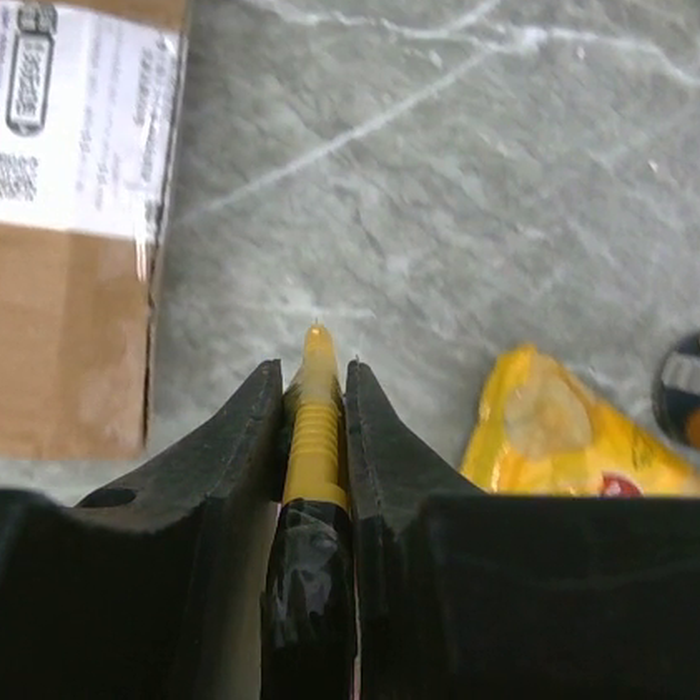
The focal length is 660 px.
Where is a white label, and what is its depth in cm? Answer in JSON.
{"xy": [82, 80], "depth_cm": 22.5}
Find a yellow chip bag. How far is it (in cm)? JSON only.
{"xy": [547, 438], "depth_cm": 32.4}
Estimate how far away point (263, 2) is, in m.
0.314
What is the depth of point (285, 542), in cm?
8.6
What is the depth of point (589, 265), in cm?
36.4
